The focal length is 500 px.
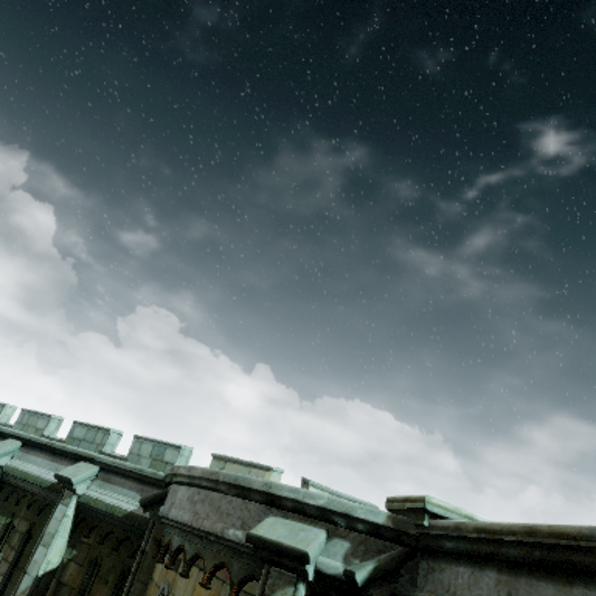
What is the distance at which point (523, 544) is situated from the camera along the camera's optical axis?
4.52 metres

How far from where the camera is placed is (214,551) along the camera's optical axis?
24.0ft

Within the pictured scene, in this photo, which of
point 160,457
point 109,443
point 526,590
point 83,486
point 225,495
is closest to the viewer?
point 526,590

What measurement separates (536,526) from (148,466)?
14.7m

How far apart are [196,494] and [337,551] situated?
2693mm

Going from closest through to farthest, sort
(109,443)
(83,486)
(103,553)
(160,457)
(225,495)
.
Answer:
(225,495) → (103,553) → (83,486) → (160,457) → (109,443)

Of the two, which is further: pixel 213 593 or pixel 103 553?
pixel 103 553

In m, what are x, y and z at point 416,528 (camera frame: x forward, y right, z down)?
(6.08, 1.33, 2.63)

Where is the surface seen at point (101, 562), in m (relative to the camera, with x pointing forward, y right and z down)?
(11.42, -4.50, 5.94)

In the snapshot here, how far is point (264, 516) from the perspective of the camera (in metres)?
6.91

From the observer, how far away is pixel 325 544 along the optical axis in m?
6.33

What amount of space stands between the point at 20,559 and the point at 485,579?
12034 millimetres

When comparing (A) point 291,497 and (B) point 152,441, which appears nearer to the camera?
(A) point 291,497

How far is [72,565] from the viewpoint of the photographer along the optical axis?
11728mm

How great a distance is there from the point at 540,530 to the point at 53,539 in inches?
447

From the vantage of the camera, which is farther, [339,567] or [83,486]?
[83,486]

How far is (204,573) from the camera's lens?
7.19 m

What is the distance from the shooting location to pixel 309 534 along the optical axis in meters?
6.32

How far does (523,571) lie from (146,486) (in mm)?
9344

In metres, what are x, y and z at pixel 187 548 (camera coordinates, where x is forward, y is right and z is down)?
(7.80, -1.74, 3.79)

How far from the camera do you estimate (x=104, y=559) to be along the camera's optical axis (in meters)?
11.4

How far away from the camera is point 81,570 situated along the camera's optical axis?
11.5m

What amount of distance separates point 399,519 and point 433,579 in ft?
2.21
